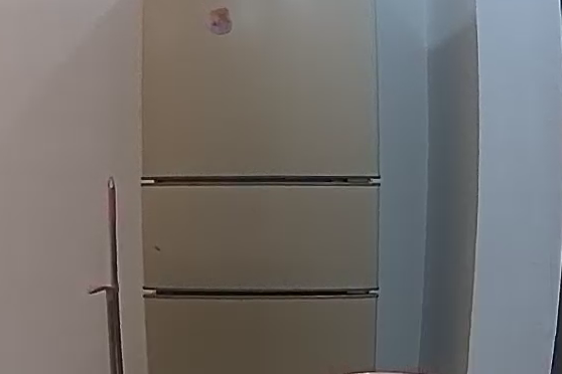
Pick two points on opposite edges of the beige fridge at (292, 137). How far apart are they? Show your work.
Physical size ≈ 51.2 cm
Endpoints: (143, 137), (377, 137)
Apparent size = 377 − 143 = 234 px
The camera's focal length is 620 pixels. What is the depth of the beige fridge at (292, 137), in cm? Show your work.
Distance = focal length × physical size ÷ apparent size = 620 × 51.2 ÷ 234 = 135.7 cm
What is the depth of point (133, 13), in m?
1.784
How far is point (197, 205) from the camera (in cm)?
134.3
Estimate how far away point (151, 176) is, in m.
1.342
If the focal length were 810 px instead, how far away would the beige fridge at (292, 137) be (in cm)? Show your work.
Distance = focal length × physical size ÷ apparent size = 810 × 51.2 ÷ 234 = 177.2 cm
